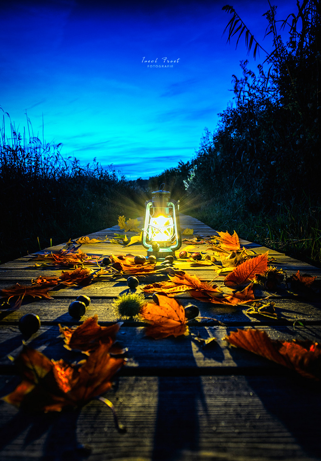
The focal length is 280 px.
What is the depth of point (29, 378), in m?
0.307
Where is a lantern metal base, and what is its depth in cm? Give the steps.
Location: (161, 253)
Edge pixels: (147, 253), (174, 253)
Size in the image = 174 - 147 = 27 px
Physical size: about 9.1 cm
Depth = focal length * physical size / size in the image = 280 * 9.1 / 27 = 94.4 cm
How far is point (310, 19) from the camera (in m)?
1.106
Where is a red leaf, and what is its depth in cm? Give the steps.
Location: (89, 335)
Edge pixels: (64, 338), (117, 331)
Size in the image = sqrt((117 - 64)^2 + (338 - 331)^2) = 53 px
Physical size: about 7.8 cm
Depth = focal length * physical size / size in the image = 280 * 7.8 / 53 = 41.2 cm
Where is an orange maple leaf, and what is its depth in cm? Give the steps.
Location: (183, 285)
Edge pixels: (144, 286), (220, 290)
Size in the image = sqrt((220 - 144)^2 + (290 - 286)^2) = 76 px
Physical size: about 16.0 cm
Depth = focal length * physical size / size in the image = 280 * 16.0 / 76 = 58.9 cm
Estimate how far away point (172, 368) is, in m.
0.368
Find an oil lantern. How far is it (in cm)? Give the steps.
Location: (161, 225)
Edge pixels: (161, 184), (161, 258)
Size in the image = 258 - 184 = 74 px
Physical size: about 24.7 cm
Depth = focal length * physical size / size in the image = 280 * 24.7 / 74 = 93.5 cm
